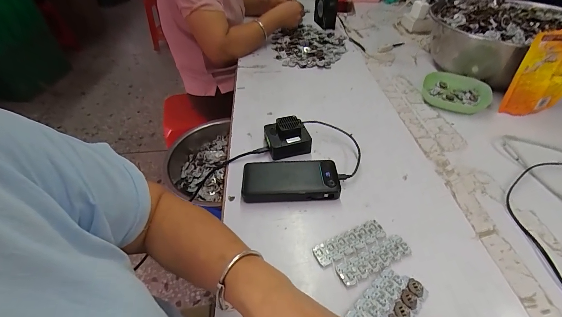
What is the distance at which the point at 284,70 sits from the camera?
778mm

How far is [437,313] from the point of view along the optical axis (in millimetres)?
321

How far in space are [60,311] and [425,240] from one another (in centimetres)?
40.9

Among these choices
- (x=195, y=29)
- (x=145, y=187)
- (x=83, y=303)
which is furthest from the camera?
(x=195, y=29)

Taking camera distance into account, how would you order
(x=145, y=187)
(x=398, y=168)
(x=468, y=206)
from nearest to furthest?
(x=145, y=187), (x=468, y=206), (x=398, y=168)

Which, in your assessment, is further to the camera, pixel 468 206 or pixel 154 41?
pixel 154 41

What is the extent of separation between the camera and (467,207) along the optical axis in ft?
1.425

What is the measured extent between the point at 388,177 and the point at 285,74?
16.32 inches

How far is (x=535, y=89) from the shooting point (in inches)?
23.10

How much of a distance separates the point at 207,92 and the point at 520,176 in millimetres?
856

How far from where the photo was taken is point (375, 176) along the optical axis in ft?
1.580

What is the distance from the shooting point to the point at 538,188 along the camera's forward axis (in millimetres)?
452

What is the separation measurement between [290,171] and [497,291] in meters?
0.313

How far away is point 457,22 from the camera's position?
0.718m

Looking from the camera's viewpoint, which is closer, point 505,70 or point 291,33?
point 505,70

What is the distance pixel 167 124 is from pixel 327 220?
0.882 m

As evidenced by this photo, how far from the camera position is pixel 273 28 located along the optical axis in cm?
94.0

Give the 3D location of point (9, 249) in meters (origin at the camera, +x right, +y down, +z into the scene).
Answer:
(-0.164, 0.055, 0.164)

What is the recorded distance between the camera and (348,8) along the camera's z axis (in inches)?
50.77

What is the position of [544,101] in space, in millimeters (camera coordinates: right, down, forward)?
(580, -125, 599)

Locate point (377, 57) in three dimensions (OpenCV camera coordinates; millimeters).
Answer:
(303, -318, 857)

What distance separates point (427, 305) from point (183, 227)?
299mm
